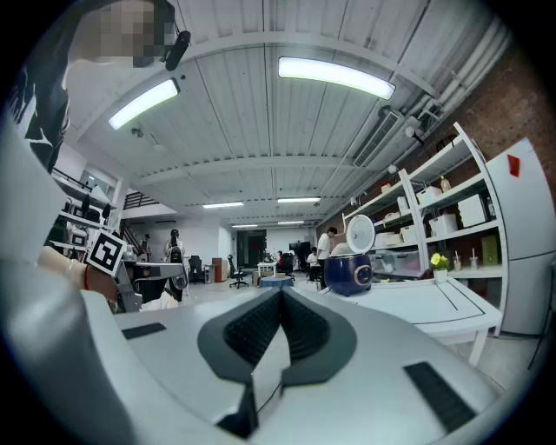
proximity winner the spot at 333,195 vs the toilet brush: No toilet brush visible.
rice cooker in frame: Yes.
